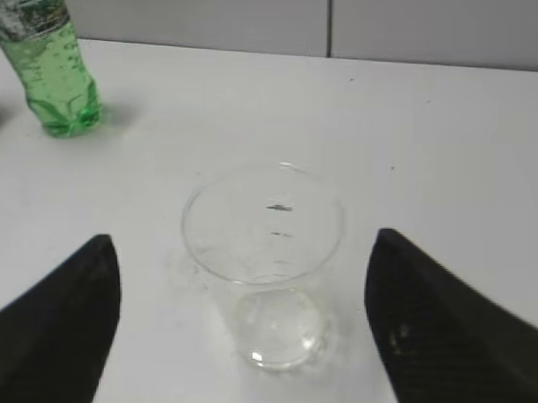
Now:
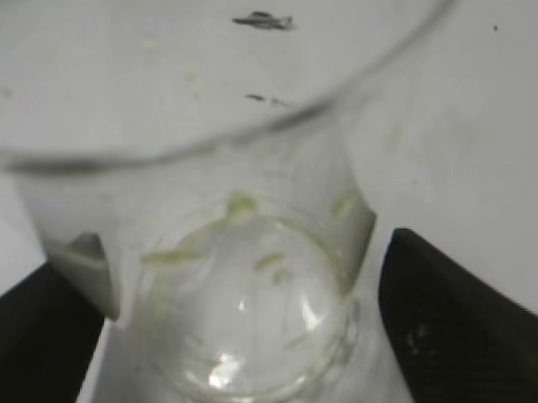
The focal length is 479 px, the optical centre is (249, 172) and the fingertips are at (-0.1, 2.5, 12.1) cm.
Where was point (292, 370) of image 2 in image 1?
[302, 352]
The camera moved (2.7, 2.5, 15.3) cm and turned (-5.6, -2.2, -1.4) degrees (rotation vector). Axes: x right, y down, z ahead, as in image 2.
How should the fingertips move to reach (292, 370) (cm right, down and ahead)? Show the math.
Same point in image 1: (302, 352)
Lens distortion: small
With the camera's turn undone = (302, 352) rotated by (5.6, 2.2, 1.4) degrees = (315, 302)
Parallax in y = 302 − 370 = -68 px
Pixels from centre = 302 − 172 = 130 px
Depth = (focal length × move down − pixels from centre × move ahead) / parallax = (479 × 2.5 − 130 × 15.3) / (-68) = (1197.5 − 1989) / (-68) = -791.5 / (-68) = 11.6 cm
Right of the camera = (x − centre x) × depth / focal length = (292 − 249) × 11.6 / 479 = 1.0 cm
Down from the camera = (y − centre y) × depth / focal length = (370 − 172) × 11.6 / 479 = 4.8 cm
From the fingertips = (right, down, depth) − fingertips = (1.0, 4.8, 11.6) − (-0.1, 2.5, 12.1) = (1.1, 2.3, -0.5) cm
If I closed now, would that point be between the fingertips? maybe
